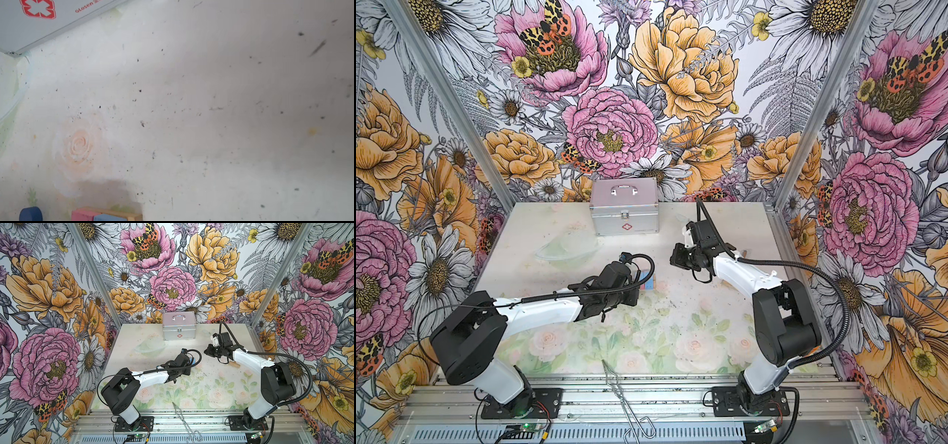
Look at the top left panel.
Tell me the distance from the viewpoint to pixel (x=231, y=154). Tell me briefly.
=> Pixel (x=231, y=154) sits about 183mm away.
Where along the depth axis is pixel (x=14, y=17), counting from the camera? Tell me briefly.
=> I'd estimate 241mm.
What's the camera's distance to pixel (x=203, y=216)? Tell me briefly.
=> Estimated at 180mm.
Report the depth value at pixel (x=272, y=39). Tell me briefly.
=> That's 191mm.
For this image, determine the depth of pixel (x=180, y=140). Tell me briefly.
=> Approximately 199mm.
